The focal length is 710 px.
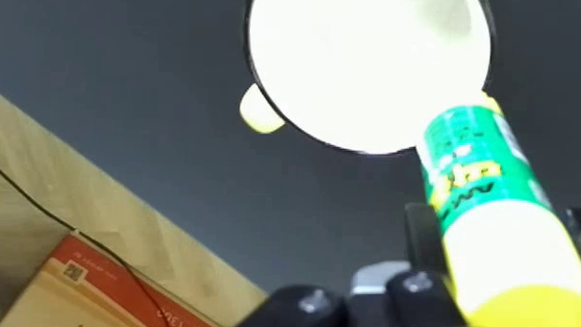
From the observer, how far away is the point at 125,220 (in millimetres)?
1501

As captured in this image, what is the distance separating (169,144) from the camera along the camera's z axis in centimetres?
42.3

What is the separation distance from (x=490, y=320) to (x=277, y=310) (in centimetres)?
4.0

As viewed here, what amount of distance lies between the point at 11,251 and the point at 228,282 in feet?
1.601

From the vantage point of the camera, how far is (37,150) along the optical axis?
144.6 centimetres

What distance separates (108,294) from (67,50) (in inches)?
46.20

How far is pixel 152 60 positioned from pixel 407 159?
14.8 centimetres

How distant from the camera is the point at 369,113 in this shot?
11.30 inches

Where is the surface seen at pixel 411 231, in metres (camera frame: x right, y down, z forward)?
(0.026, 0.015, 0.151)

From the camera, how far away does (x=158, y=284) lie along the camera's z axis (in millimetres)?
1585

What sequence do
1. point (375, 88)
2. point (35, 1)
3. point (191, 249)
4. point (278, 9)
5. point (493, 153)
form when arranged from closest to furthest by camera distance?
1. point (493, 153)
2. point (278, 9)
3. point (375, 88)
4. point (35, 1)
5. point (191, 249)

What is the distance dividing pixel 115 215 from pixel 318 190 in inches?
45.20

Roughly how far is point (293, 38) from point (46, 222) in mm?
1389

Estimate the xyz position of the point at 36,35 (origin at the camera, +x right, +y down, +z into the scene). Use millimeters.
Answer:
(-136, -69, 403)

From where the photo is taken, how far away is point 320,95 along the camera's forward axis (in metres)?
0.285

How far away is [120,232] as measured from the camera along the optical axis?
1.522 meters

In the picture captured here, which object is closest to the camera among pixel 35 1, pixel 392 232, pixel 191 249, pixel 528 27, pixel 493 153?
pixel 493 153

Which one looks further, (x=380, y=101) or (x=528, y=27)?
(x=528, y=27)

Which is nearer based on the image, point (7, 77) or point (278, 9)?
point (278, 9)

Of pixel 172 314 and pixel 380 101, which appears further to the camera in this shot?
pixel 172 314

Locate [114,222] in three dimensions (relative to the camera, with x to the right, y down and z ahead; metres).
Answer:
(-0.357, 0.123, 1.510)

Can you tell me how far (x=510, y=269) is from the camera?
12.8 cm

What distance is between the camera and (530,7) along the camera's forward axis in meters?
0.326
